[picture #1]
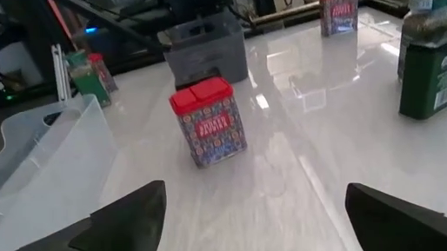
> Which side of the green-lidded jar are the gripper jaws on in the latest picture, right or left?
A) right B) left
B
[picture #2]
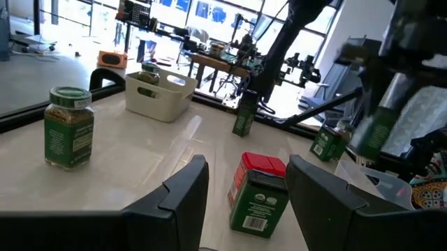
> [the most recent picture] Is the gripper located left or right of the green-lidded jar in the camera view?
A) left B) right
B
